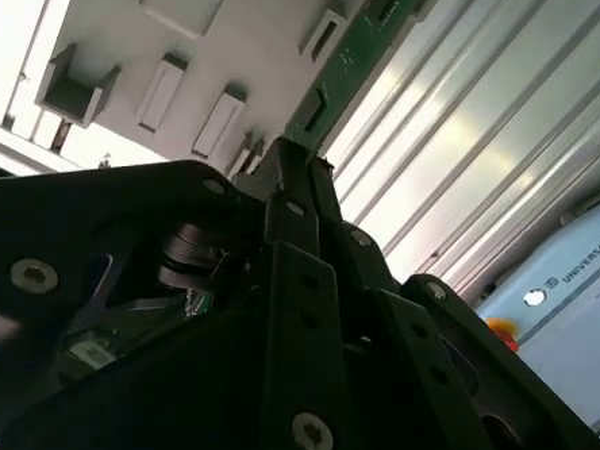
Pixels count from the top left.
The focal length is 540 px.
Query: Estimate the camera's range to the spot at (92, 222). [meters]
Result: Roughly 0.085 m
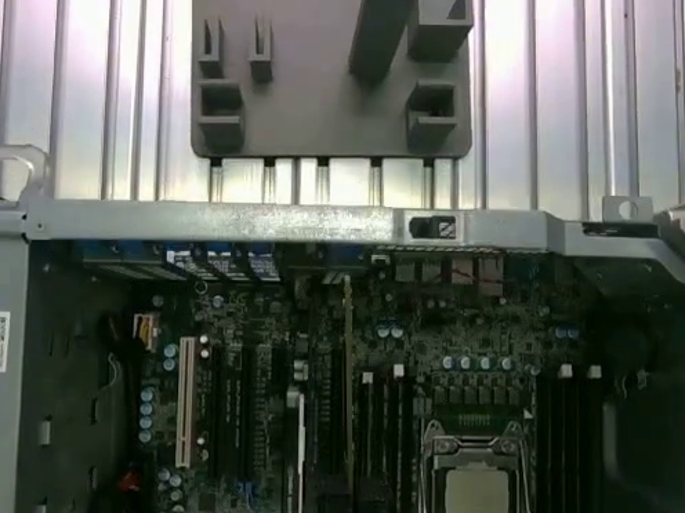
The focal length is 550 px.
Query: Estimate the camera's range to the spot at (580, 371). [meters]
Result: Roughly 0.376 m
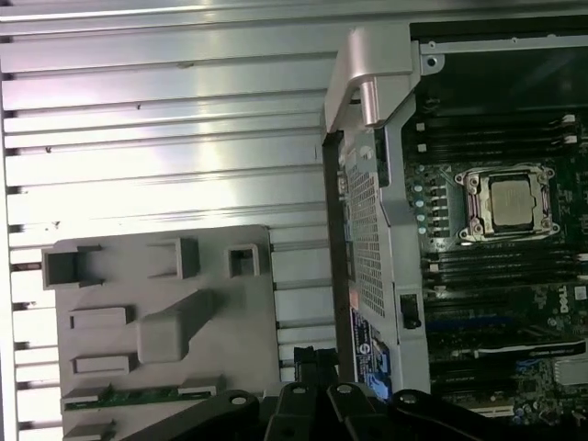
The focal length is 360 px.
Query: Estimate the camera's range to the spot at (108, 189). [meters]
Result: Roughly 0.372 m
